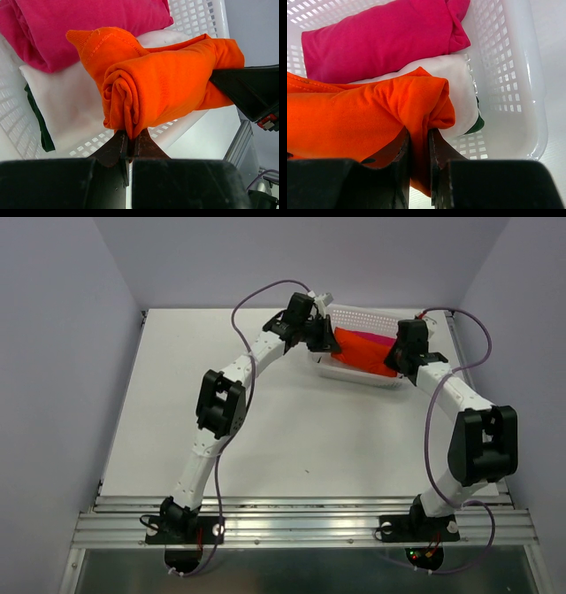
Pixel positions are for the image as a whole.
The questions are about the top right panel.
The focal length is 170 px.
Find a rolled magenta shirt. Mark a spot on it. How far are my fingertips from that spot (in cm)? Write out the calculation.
Where the fingertips would meet: at (423, 124), depth: about 14.9 cm
Rolled magenta shirt: at (383, 37), depth: about 22.0 cm
Ahead = object depth - fingertip depth = 22.0 - 14.9 = 7.1 cm
Right of the fingertips: about -5.5 cm
Down from the fingertips: about -10.4 cm
Total distance = sqrt(ahead^2 + right^2 + down^2) = sqrt(7.1^2 + (-5.5)^2 + (-10.4)^2) = 13.7 cm
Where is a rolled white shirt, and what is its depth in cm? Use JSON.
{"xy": [461, 87], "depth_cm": 20.4}
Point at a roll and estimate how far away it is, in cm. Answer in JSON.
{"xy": [365, 117], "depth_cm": 13.8}
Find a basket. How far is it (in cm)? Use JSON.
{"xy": [514, 65], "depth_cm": 15.1}
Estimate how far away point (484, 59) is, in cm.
21.5
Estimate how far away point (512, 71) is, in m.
0.156
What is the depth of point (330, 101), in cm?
14.5
